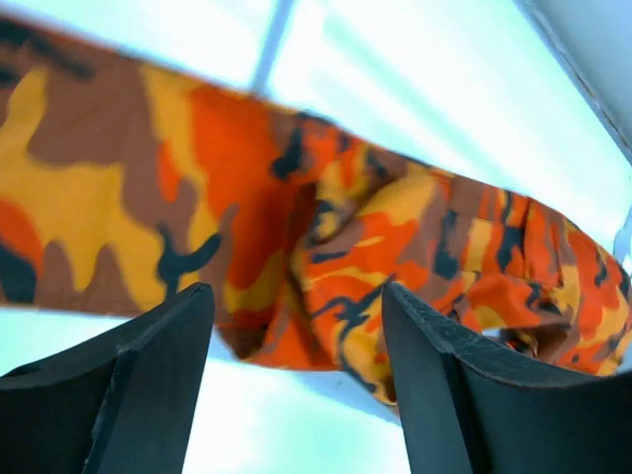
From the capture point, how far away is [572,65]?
1.887 ft

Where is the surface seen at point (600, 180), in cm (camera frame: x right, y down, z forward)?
(43.4, -8.6, 64.3)

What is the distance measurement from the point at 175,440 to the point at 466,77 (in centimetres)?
47.0

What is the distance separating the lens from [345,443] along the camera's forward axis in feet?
1.403

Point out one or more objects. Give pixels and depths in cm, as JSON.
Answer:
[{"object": "cloth", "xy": [320, 227], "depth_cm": 32.6}]

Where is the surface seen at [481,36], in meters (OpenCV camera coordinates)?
(0.184, -0.224, 0.471)

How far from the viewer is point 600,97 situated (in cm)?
62.4

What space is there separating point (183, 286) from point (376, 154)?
0.211 meters

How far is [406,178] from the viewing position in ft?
1.323

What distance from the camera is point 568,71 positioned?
0.571 m

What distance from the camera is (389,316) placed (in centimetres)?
13.5

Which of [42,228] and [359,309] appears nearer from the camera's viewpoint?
[42,228]

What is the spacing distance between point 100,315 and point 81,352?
239 mm

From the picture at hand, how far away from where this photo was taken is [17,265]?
26.6 cm

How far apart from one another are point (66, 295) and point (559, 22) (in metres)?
0.636

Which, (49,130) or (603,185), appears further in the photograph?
(603,185)

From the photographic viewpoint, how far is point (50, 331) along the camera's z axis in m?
0.281

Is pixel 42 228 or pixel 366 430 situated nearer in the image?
pixel 42 228
